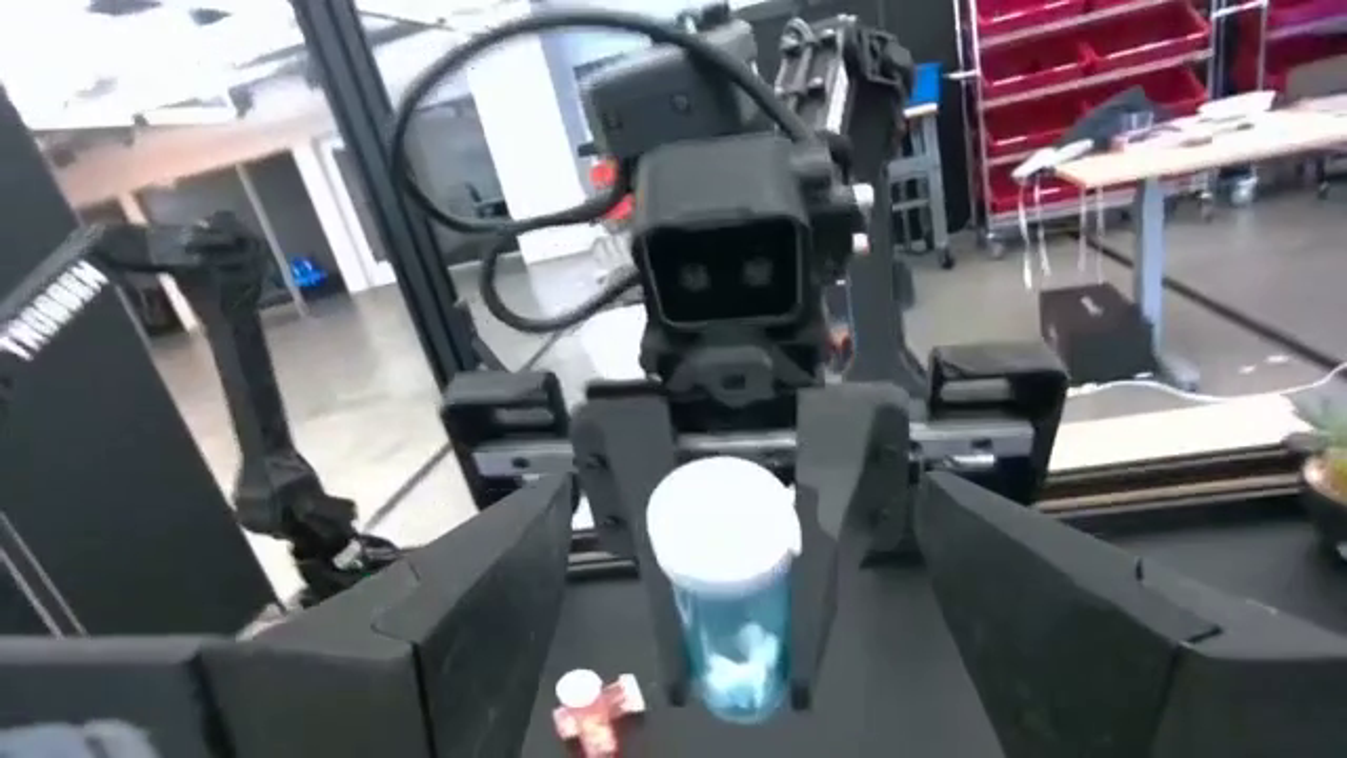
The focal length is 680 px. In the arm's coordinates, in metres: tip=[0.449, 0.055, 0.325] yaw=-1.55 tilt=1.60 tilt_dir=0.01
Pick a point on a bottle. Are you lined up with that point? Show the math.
Bottle: at (725, 569)
Going straight down, the gripper lands at: (760, 574)
Offset right in the image ≈ -0.006 m
Offset up in the image ≈ 0.003 m
Image right, in the arm's axes = (cos(yaw), sin(yaw)) = (cos(-1.55), sin(-1.55)) = (0.021, -1.000)
Image up, in the arm's axes = (-sin(yaw), cos(yaw)) = (1.000, 0.021)
Move = offset right × image right + offset up × image up = -0.006 × (0.021, -1.000) + 0.003 × (1.000, 0.021) = (0.003, 0.006) m
Target = tip + move = (0.449, 0.055) + (0.003, 0.006) = (0.452, 0.061) m
Distance to move = √(0.003² + 0.006²) = 0.007 m
Lined up (within 0.02 m)? 0.007 < 0.02, so yes
